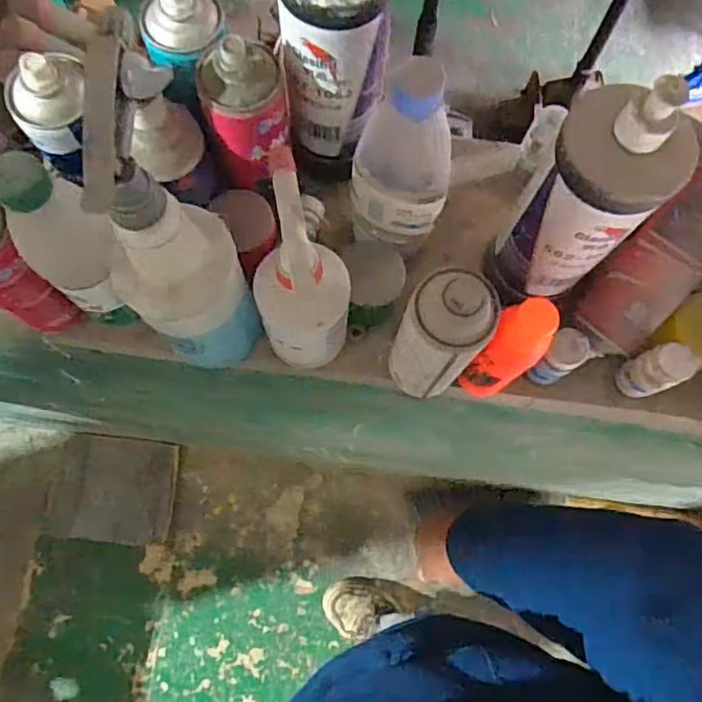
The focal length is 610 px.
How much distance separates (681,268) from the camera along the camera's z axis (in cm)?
50.6

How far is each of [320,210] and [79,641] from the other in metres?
1.440

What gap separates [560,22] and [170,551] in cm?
207.9

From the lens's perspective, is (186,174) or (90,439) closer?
(186,174)

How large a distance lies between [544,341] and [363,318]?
7.15 inches

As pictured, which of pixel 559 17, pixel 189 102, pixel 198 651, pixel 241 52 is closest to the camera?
pixel 241 52

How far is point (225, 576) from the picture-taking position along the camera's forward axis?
1.512 meters

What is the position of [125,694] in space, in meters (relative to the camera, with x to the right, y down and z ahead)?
(-0.526, 0.802, 1.446)

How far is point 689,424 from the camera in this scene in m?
0.569

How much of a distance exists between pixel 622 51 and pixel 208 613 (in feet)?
7.564

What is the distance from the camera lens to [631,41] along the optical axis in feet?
7.241

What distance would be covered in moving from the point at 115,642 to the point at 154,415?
65.3 cm

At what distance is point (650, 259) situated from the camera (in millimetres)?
516

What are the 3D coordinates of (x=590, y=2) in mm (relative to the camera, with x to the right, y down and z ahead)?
(812, -1182, 2060)

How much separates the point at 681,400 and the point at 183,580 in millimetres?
1283

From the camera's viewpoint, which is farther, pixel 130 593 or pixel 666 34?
pixel 666 34

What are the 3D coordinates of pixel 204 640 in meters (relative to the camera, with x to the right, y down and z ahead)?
(-0.350, 0.691, 1.475)

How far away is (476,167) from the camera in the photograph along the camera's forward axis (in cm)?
63.4

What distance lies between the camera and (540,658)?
395 millimetres

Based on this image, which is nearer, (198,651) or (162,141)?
(162,141)

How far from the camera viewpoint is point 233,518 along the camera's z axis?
154.0 centimetres

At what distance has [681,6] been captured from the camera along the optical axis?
2144 mm

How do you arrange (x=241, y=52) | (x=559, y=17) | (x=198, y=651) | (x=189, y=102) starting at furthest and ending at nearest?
(x=559, y=17) > (x=198, y=651) > (x=189, y=102) > (x=241, y=52)
